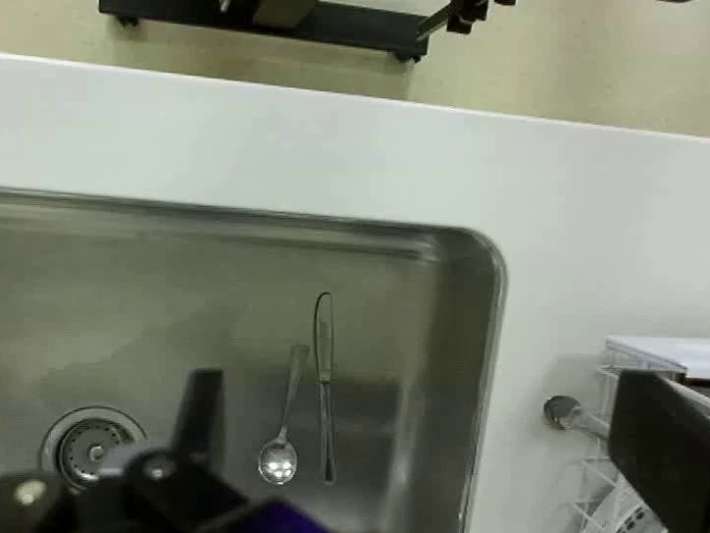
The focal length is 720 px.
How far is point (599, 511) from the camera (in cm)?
67.2
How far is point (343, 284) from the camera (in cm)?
76.5
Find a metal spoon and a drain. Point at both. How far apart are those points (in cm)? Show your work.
Metal spoon: at (278, 454), depth ≈ 79.6 cm
Drain: at (90, 430), depth ≈ 75.7 cm
Difference across the image ≈ 20.0 cm
Depth difference = 79.6 - 75.7 = 3.9 cm
Straight-line distance = sqrt(difference across the image^2 + depth difference^2) = sqrt(20.0^2 + 3.9^2) = 20.4 cm
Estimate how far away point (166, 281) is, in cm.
73.4
